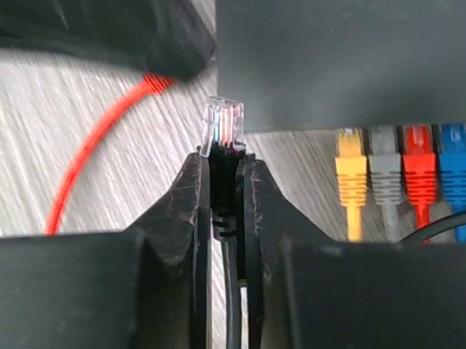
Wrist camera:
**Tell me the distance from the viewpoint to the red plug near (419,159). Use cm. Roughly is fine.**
19 cm

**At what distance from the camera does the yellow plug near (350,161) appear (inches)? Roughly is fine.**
8 in

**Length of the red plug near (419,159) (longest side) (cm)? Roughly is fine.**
4 cm

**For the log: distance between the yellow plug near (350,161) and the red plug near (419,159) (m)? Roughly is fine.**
0.03 m

